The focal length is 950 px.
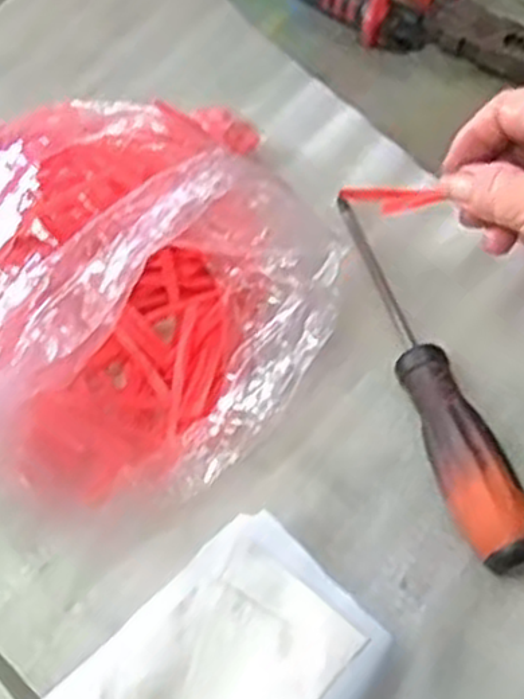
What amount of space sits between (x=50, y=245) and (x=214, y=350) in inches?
3.68

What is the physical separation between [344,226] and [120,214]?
0.520 ft

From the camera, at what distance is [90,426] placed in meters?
0.405

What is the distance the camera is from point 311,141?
531 mm

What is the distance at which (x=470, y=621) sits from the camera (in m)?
0.393

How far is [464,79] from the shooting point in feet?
1.833

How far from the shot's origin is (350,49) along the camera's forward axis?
22.58 inches

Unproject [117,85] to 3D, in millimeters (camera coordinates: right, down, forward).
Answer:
(-83, -148, 557)

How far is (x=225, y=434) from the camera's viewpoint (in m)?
0.402

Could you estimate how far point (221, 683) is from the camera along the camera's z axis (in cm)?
33.5

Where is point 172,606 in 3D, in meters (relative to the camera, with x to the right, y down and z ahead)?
(-0.034, 0.097, 0.348)

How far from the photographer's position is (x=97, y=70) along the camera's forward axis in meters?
0.557

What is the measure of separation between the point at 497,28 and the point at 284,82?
0.121 meters

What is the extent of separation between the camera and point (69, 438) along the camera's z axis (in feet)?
1.320

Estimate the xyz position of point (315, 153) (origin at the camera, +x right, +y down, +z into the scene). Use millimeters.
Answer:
(27, -102, 520)
